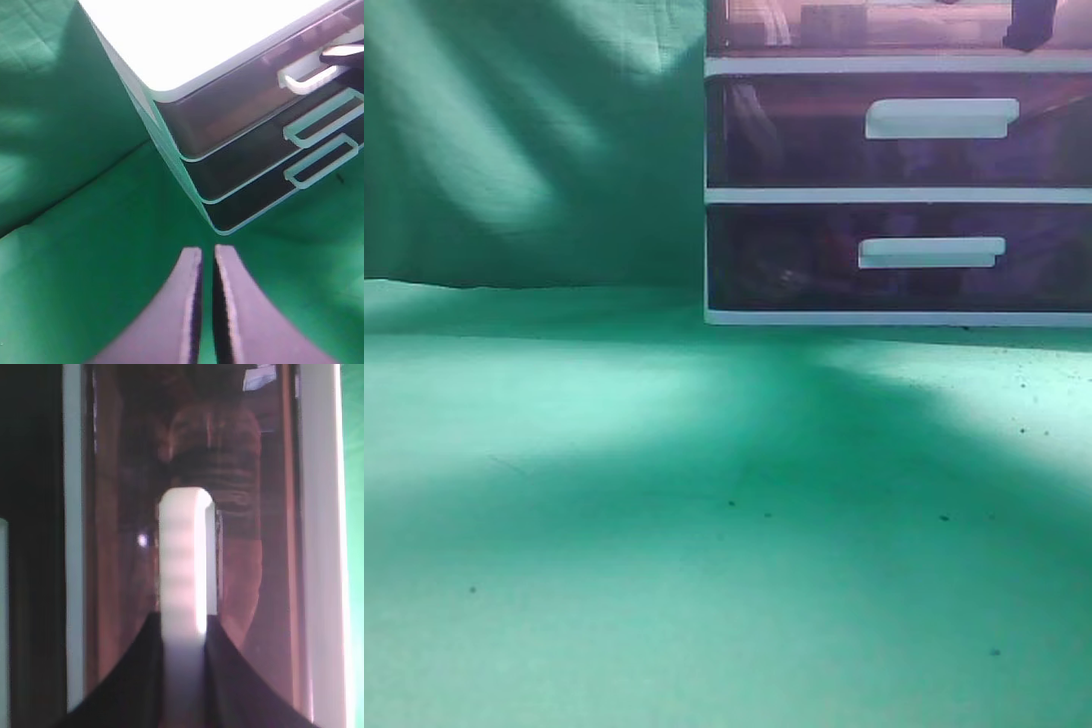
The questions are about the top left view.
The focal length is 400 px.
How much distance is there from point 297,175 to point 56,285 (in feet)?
1.266

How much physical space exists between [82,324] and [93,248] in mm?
115

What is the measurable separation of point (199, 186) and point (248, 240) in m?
0.134

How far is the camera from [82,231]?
65.5 cm

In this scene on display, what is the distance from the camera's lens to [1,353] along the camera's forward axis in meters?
0.562

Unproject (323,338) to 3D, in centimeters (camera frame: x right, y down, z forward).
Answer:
(16.9, 18.6, 47.5)

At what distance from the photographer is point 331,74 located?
1.418 ft

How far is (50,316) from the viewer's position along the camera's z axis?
57.9cm

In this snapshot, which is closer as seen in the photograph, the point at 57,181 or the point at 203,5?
the point at 203,5

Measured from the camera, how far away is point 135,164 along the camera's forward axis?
0.715m

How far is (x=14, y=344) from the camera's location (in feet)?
1.857

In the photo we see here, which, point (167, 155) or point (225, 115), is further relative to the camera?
point (167, 155)

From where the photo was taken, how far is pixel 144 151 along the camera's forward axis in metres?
0.727

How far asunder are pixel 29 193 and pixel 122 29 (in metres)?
0.315

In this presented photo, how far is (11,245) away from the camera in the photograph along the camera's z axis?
658 millimetres

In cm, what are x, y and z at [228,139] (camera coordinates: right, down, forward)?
(5.4, -4.9, 45.9)

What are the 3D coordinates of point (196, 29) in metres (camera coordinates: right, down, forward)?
(0.017, -0.169, 0.442)

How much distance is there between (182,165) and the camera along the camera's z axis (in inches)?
19.32

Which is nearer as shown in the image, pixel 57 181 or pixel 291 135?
pixel 291 135

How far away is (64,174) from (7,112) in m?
0.143
